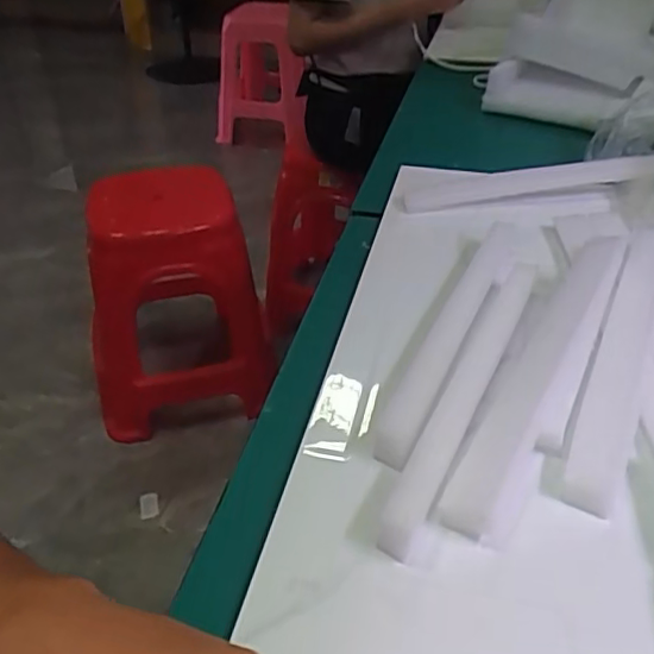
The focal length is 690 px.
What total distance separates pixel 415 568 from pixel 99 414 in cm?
135.6

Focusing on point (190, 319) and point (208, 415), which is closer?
point (208, 415)

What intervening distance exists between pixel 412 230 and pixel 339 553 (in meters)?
0.380

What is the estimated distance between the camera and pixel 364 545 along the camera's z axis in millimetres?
398

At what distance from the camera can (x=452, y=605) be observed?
0.368 m

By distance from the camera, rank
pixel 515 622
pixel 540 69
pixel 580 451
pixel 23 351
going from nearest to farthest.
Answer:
pixel 515 622
pixel 580 451
pixel 540 69
pixel 23 351

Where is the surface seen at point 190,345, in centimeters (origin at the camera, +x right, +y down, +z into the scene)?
(-38.4, 5.2, 193.4)

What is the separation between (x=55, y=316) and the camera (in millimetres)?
2026

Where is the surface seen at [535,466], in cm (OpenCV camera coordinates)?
(13.4, 9.0, 44.0)

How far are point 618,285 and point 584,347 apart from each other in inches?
3.36

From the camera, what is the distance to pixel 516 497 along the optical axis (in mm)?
411

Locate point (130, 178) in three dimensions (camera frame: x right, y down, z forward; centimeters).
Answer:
(-41.9, -31.5, 146.1)

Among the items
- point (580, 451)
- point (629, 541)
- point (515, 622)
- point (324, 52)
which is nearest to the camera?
point (515, 622)

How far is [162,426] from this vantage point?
5.107ft

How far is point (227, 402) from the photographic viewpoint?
61.80 inches

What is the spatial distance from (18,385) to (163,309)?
17.27 inches

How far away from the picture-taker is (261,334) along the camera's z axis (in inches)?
65.15

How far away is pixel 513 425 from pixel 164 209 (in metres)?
1.121

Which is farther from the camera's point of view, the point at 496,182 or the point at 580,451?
the point at 496,182

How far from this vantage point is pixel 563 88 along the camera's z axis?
0.946m

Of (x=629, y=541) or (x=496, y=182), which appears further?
(x=496, y=182)

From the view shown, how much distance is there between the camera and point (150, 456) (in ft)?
4.928

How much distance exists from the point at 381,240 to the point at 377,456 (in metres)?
0.287
